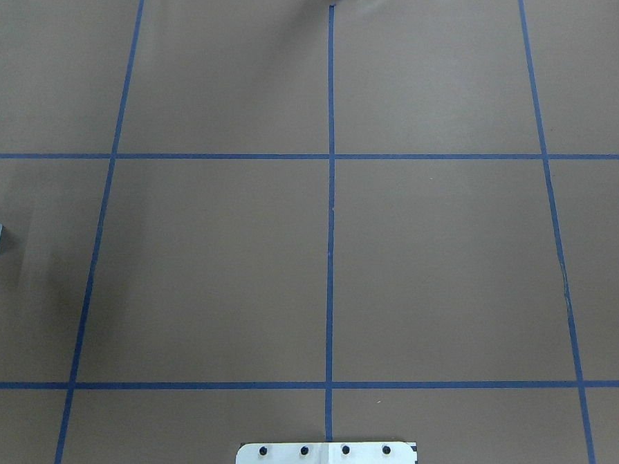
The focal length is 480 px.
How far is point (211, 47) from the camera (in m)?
0.984
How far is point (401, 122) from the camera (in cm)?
93.0
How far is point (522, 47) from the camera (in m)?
0.990
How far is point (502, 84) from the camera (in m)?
0.969
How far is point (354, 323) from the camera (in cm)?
79.1
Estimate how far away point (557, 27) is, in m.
1.016
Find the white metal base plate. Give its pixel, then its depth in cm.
(330, 453), 71.0 cm
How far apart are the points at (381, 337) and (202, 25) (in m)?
0.730
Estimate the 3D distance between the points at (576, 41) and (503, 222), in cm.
44.5
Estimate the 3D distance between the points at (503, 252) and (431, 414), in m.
0.299
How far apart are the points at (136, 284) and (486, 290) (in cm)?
59.5
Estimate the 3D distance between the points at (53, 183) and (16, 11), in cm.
43.6
